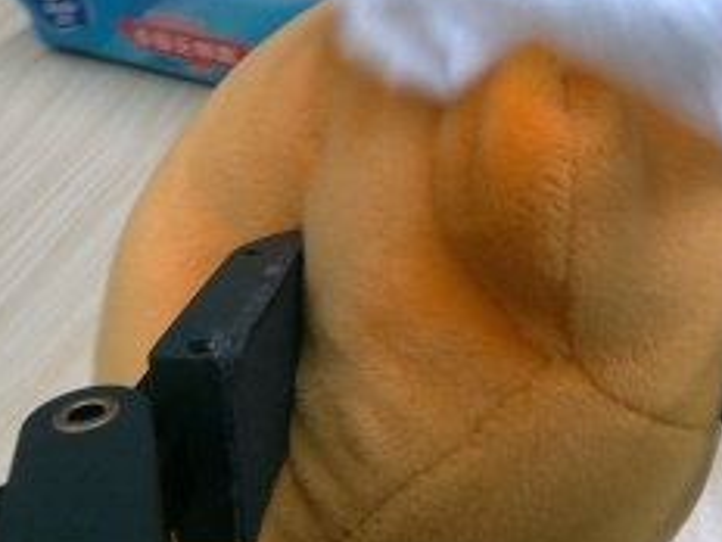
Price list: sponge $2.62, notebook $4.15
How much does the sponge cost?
$2.62
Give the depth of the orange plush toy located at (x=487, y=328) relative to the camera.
About 78 mm.
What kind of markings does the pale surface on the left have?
Fine streaks, like wood grain
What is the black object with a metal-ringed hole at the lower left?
It appears to be part of the robot's gripper.
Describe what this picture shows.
A black gripper part is up against a soft orange-brown plush item with some white fabric on top, on a pale surface with a blue package behind it.
